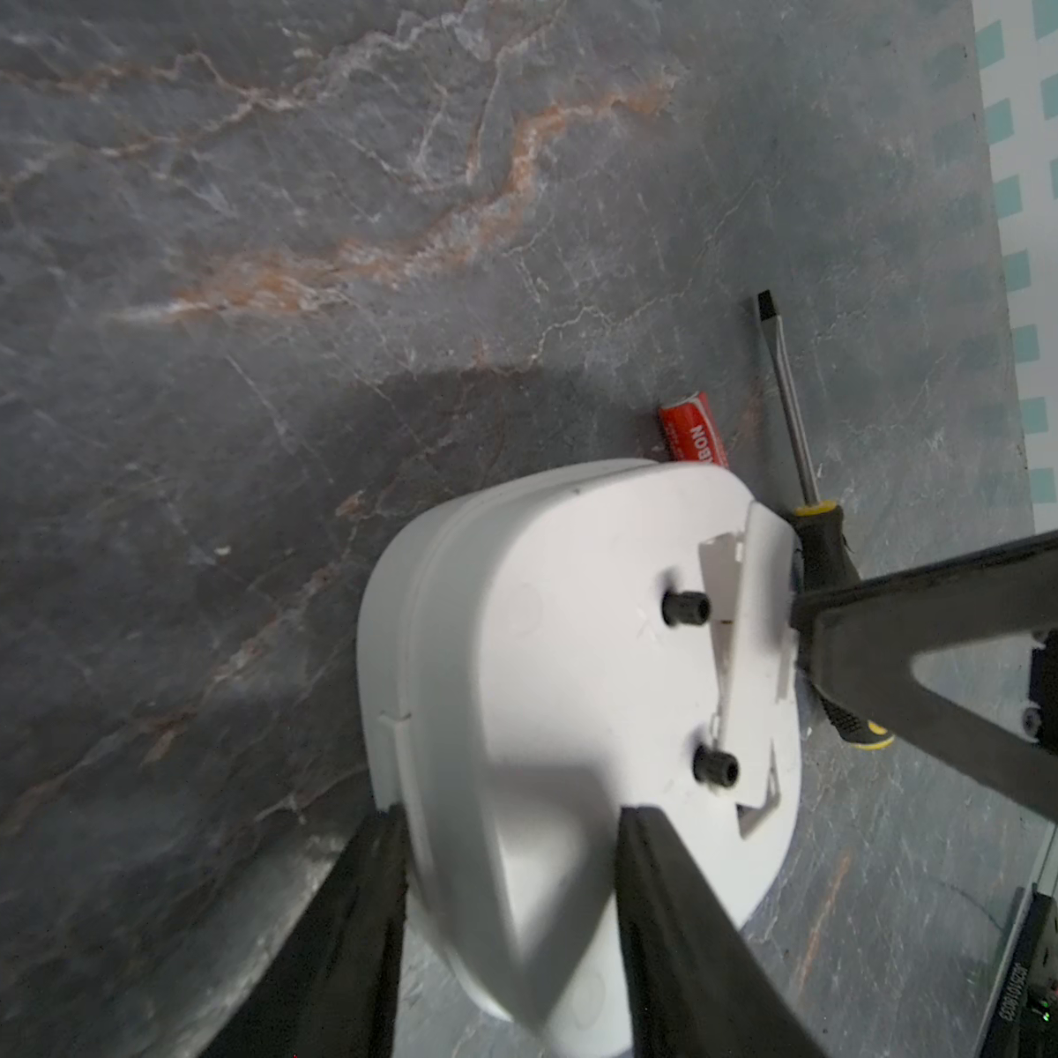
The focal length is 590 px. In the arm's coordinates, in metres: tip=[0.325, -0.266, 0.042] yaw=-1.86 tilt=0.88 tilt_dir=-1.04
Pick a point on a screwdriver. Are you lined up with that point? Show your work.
Screwdriver: pixel (805, 477)
Where the gripper would land if lowered straight down: (503, 848)
Error right in the picture ≈ 0.159 m
Error up in the picture ≈ 0.076 m
Picture right, in the arm's axes = (cos(yaw), sin(yaw)) = (cos(-1.86), sin(-1.86)) = (-0.285, -0.958)
Picture up, in the arm's axes = (-sin(yaw), cos(yaw)) = (0.958, -0.285)
Move = error right * picture right + error up * picture up = 0.159 * (-0.285, -0.958) + 0.076 * (0.958, -0.285) = (0.027, -0.174) m
Goal = tip + move = (0.325, -0.266) + (0.027, -0.174) = (0.352, -0.440) m
Length of the move = sqrt(0.027^2 + (-0.174)^2) = 0.176 m
Lined up (within 0.02 m)? 0.176 >= 0.02, so no
